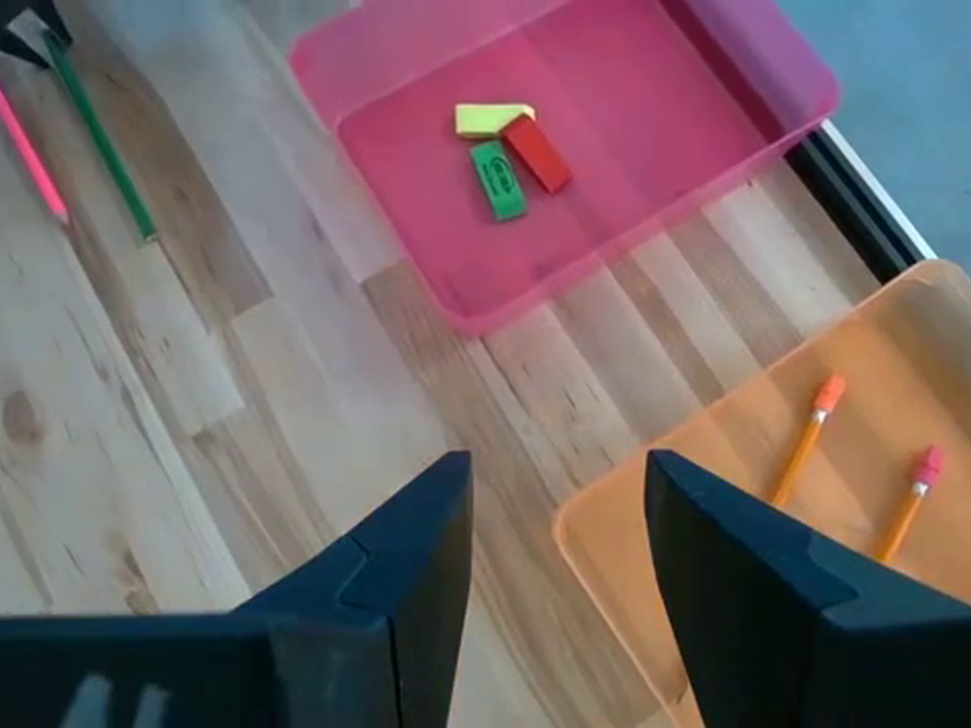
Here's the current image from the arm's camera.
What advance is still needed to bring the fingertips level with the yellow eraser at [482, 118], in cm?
33.9 cm
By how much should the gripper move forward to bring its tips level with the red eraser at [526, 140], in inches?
12.9 in
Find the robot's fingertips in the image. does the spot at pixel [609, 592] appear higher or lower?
lower
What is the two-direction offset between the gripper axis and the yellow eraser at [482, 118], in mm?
left by 26 mm; up by 57 mm
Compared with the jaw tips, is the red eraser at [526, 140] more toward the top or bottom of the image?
top
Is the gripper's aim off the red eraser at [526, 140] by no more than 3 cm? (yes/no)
no
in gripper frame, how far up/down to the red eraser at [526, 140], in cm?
up by 4.4 cm
